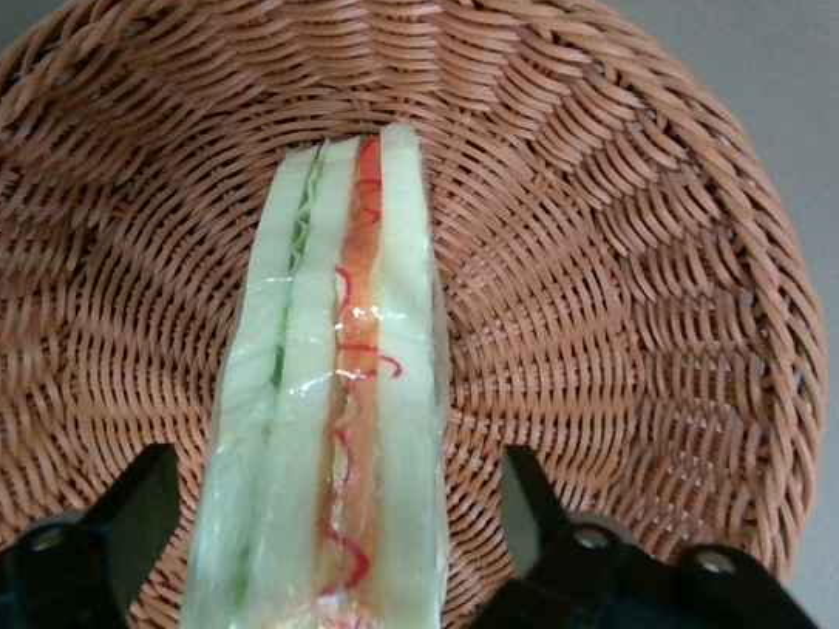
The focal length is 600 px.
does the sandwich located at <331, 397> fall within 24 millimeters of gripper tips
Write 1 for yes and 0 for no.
0
